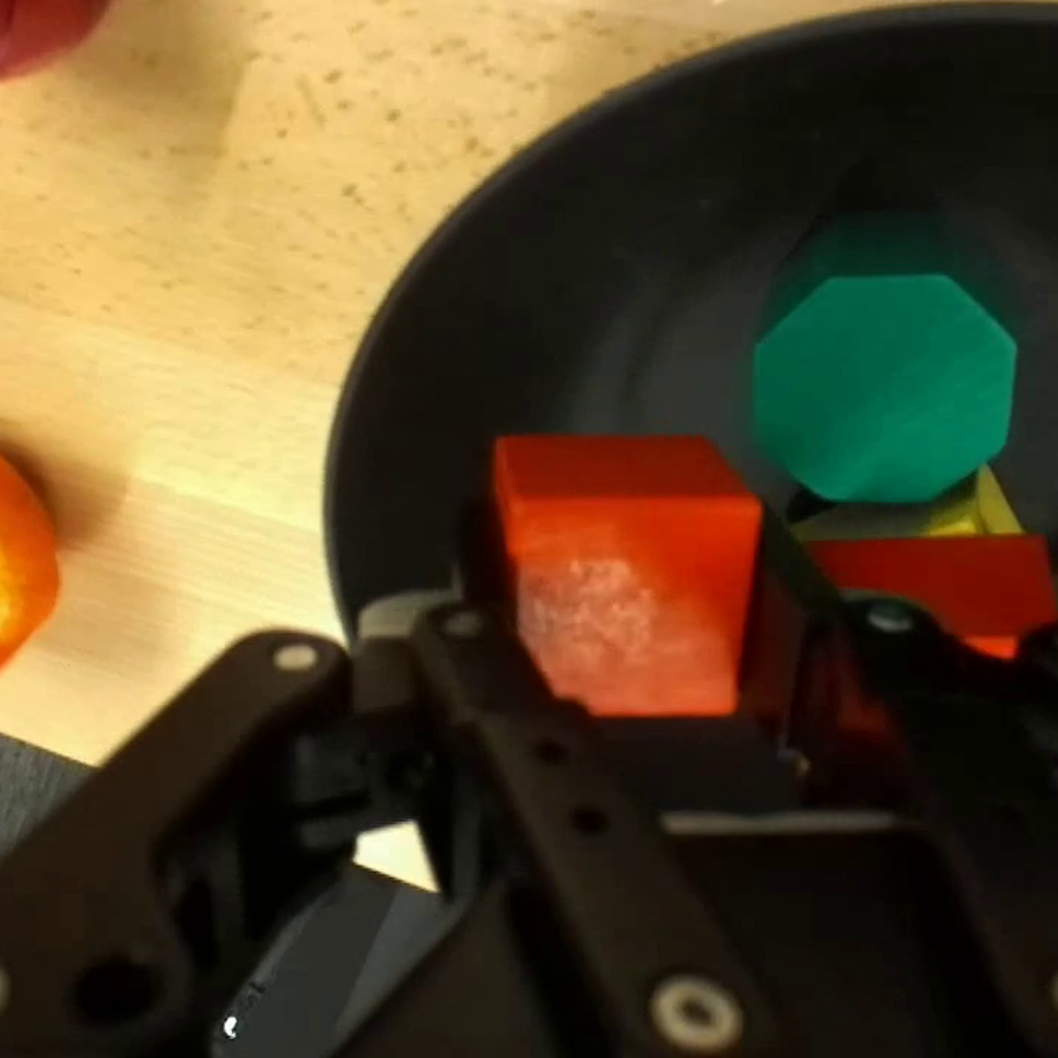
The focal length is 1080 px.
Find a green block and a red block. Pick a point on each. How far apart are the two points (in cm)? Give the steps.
Green block: at (883, 369), depth ≈ 16.2 cm
Red block: at (629, 509), depth ≈ 14.7 cm
Difference across the image ≈ 4.6 cm
Depth difference = 16.2 − 14.7 = 1.5 cm
Total distance = √(difference across the image² + depth difference²) = √(4.6² + 1.5²) = 4.8 cm
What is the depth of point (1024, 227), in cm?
17.8
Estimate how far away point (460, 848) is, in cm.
10.5
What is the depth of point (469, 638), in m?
0.122
